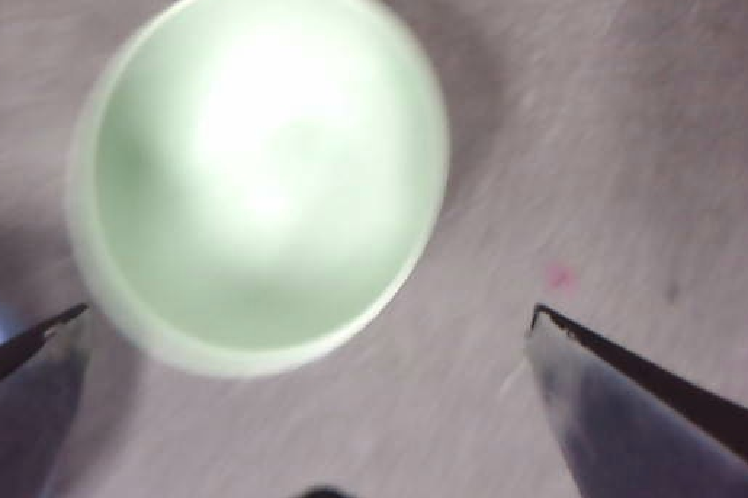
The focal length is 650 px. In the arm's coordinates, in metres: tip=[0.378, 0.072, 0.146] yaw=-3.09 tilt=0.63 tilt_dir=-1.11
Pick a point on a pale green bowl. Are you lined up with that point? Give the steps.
Pale green bowl: at (259, 164)
Spot straight below the gripper: (404, 326)
Error right in the image ≈ -0.062 m
Error up in the image ≈ 0.068 m
Image right, in the arm's axes = (cos(yaw), sin(yaw)) = (cos(-3.09), sin(-3.09)) = (-0.999, -0.052)
Image up, in the arm's axes = (-sin(yaw), cos(yaw)) = (0.052, -0.999)
Move = error right × image right + error up × image up = -0.062 × (-0.999, -0.052) + 0.068 × (0.052, -0.999) = (0.065, -0.065) m
Goal = tip + move = (0.378, 0.072) + (0.065, -0.065) = (0.443, 0.007) m
Length of the move = √(0.065² + (-0.065)²) = 0.092 m
Lined up (within 0.02 m)? 0.092 ≥ 0.02, so no
